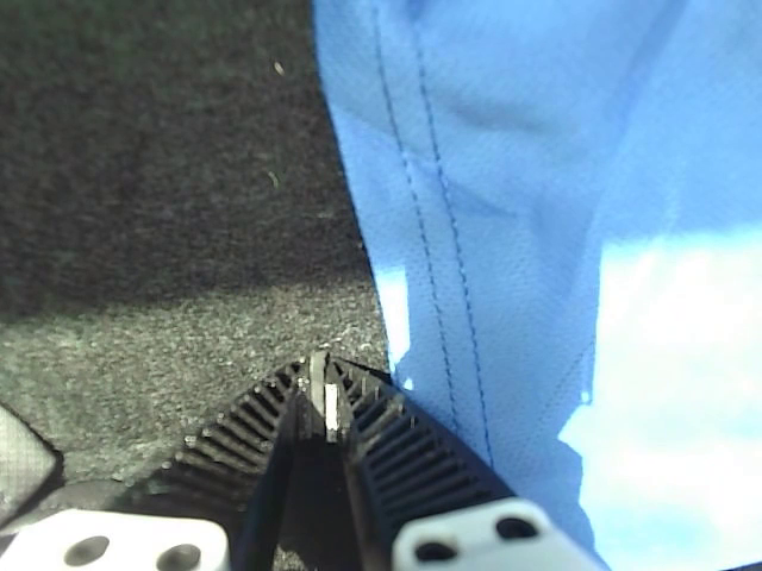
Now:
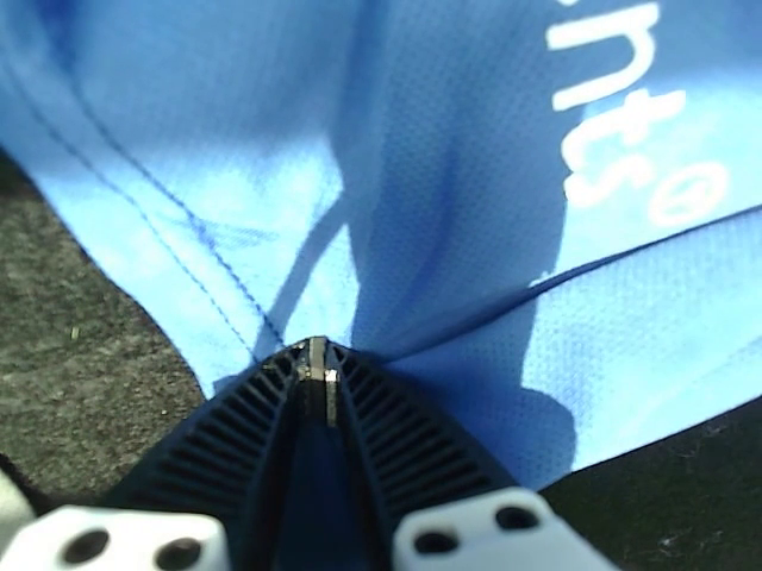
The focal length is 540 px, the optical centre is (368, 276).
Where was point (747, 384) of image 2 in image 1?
out of view
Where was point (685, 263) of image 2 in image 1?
out of view
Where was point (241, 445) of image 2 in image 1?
on the gripper
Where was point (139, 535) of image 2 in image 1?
on the gripper
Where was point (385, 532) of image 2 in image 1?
on the gripper
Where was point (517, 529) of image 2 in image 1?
on the gripper
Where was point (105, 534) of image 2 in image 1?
on the gripper
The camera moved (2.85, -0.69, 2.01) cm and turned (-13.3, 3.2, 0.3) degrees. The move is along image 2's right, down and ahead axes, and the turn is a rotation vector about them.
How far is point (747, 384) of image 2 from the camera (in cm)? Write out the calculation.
Match in image 1: out of view, so can't triangulate
Depth by eye ≈ 12.4 cm
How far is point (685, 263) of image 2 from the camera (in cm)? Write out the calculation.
Match in image 1: out of view, so can't triangulate
Depth by eye ≈ 11.8 cm
